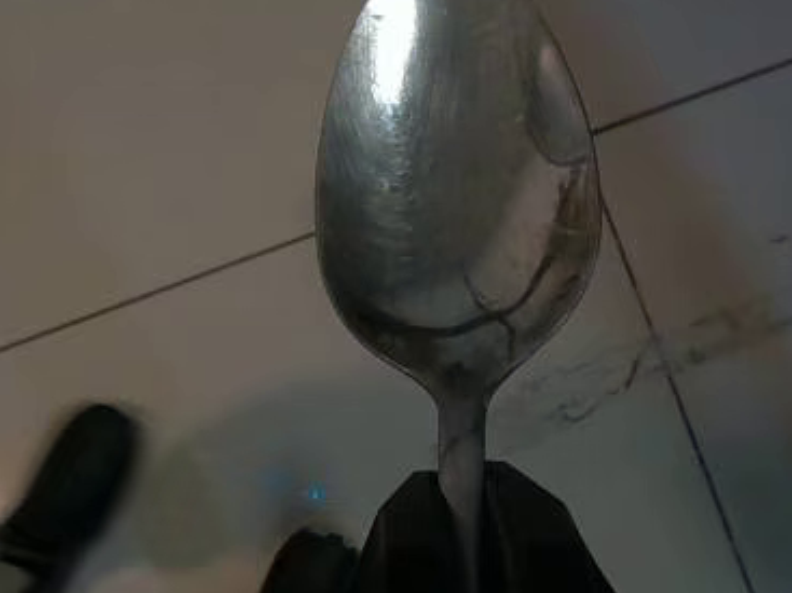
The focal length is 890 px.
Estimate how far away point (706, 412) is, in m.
0.666
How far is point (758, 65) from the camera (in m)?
0.669
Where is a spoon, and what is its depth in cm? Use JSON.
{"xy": [458, 201], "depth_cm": 11.7}
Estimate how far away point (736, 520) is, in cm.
65.9
